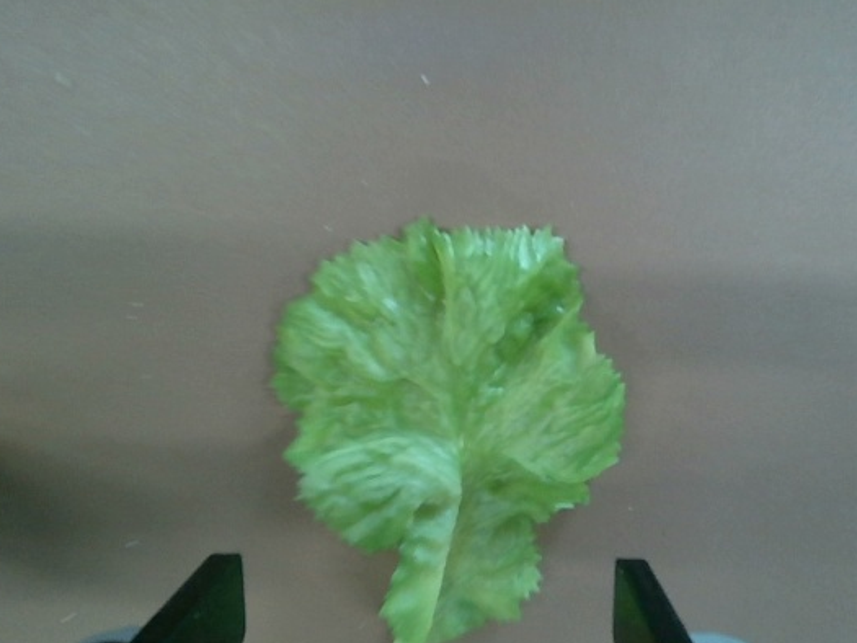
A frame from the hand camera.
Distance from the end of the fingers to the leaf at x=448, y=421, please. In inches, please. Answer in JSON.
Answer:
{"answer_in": 2.6}
